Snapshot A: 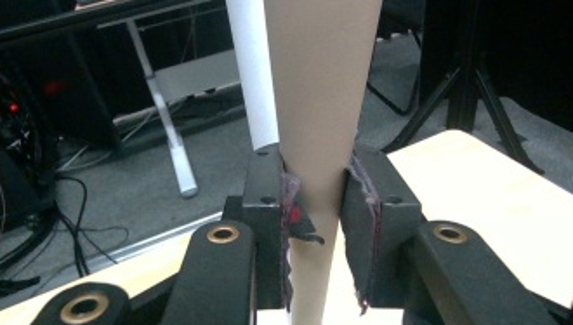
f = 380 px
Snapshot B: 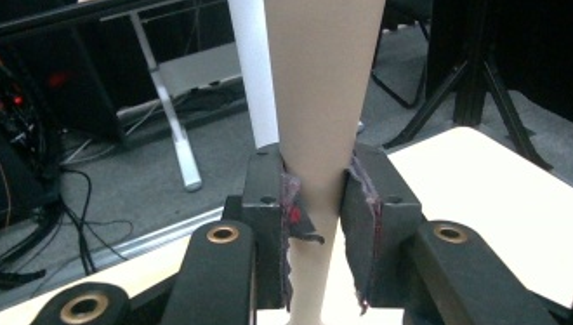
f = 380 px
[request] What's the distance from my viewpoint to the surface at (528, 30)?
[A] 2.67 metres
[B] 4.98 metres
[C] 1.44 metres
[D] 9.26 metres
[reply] C
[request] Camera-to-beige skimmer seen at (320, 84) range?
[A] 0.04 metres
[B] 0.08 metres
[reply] B
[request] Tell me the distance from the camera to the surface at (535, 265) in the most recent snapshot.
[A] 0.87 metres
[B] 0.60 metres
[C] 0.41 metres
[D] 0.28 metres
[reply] C
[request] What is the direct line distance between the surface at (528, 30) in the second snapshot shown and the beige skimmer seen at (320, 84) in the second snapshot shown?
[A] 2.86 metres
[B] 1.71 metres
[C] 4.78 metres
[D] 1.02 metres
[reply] B
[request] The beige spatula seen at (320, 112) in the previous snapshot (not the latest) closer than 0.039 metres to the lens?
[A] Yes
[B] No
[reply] B
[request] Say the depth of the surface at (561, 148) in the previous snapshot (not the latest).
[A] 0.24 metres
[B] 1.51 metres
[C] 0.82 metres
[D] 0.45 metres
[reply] B
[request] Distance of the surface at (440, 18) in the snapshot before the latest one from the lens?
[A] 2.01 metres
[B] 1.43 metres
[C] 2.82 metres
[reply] B
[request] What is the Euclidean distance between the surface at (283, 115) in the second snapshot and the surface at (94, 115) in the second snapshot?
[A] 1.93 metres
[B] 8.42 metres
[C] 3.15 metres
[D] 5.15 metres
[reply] A
